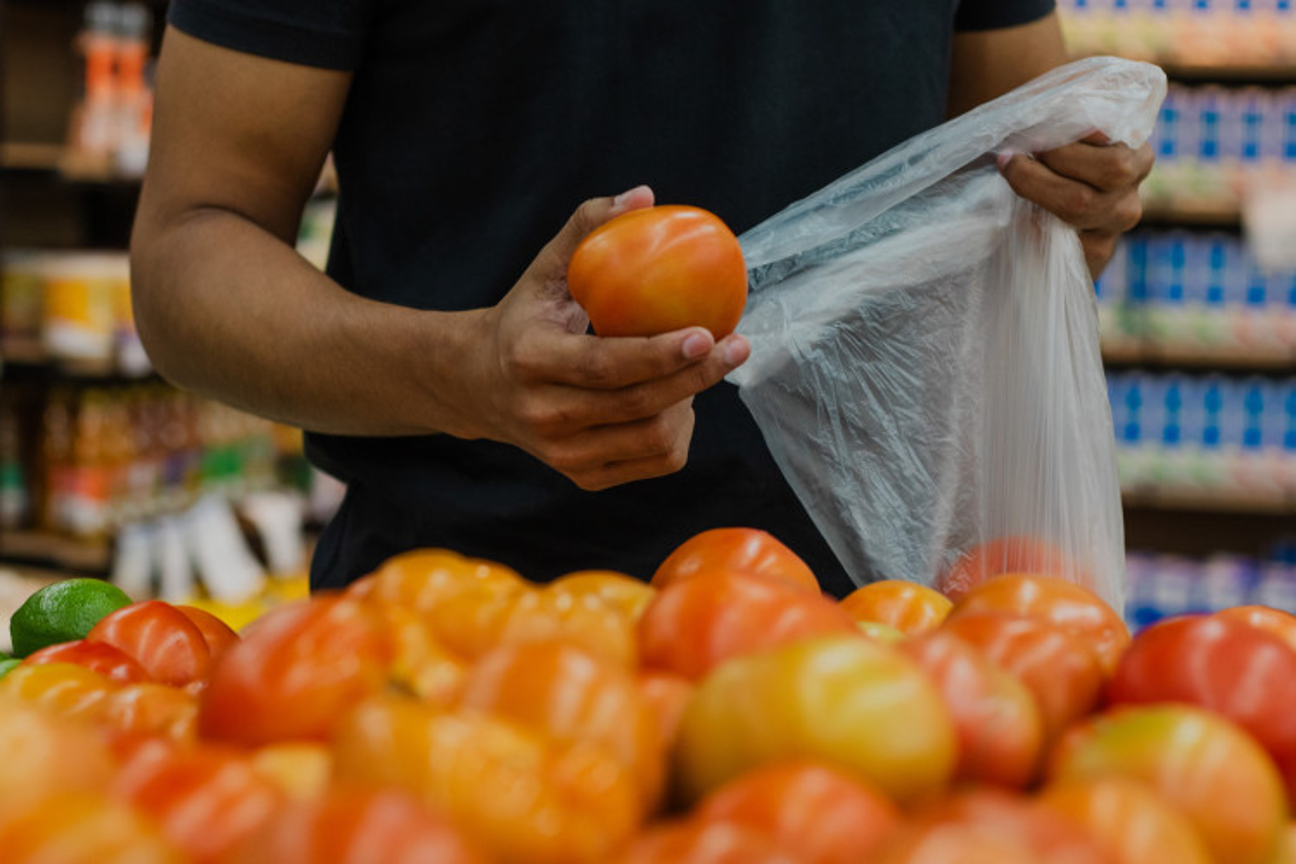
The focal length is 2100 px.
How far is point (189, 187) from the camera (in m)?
1.09
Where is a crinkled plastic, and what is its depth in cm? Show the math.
Pixel: (947, 348)
Edge pixels: (921, 581), (978, 109)
Span in the image = √((978 − 921)² + (581 − 109)²) = 475 px
Actual span ≈ 24.0 cm
Distance from the camera = focal length × actual span / span in the image = 2100 × 24.0 / 475 = 106.1 cm
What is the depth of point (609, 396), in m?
0.90
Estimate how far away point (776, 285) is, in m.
1.06
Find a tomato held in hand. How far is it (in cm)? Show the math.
Pixel: (660, 273)
Edge pixels: (567, 275), (745, 272)
Span in the image = √((745 − 567)² + (275 − 272)²) = 178 px
Actual span ≈ 7.6 cm
Distance from the camera = focal length × actual span / span in the image = 2100 × 7.6 / 178 = 89.7 cm
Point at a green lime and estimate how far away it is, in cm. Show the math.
Pixel: (63, 612)
Edge pixels: (11, 636), (120, 588)
Span in the image = √((120 − 11)² + (636 − 588)²) = 119 px
Actual span ≈ 5.3 cm
Distance from the camera = focal length × actual span / span in the image = 2100 × 5.3 / 119 = 93.5 cm
